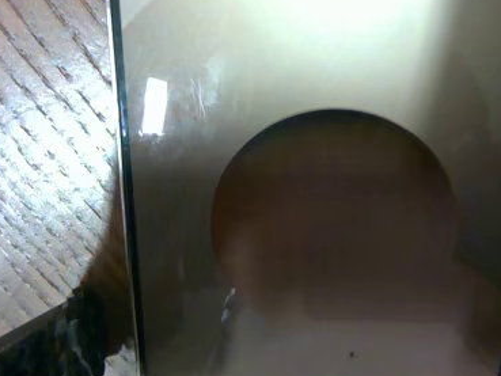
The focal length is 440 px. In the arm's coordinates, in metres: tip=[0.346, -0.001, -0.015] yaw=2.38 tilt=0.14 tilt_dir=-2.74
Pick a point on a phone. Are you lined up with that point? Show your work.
Phone: pixel (406, 30)
Going straight down, the gripper lands at: (307, 327)
Offset right in the picture ≈ 0.016 m
Offset up in the picture ≈ 0.061 m
Picture right, in the arm's axes = (cos(yaw), sin(yaw)) = (cos(2.38), sin(2.38)) = (-0.724, 0.690)
Picture up, in the arm's axes = (-sin(yaw), cos(yaw)) = (-0.690, -0.724)
Move = offset right · picture right + offset up · picture up = 0.016 · (-0.724, 0.690) + 0.061 · (-0.690, -0.724) = (-0.054, -0.033) m
Goal = tip + move = (0.346, -0.001) + (-0.054, -0.033) = (0.292, -0.034) m
Length of the move = √((-0.054)² + (-0.033)²) = 0.063 m
Lined up (within 0.02 m)? 0.063 ≥ 0.02, so no
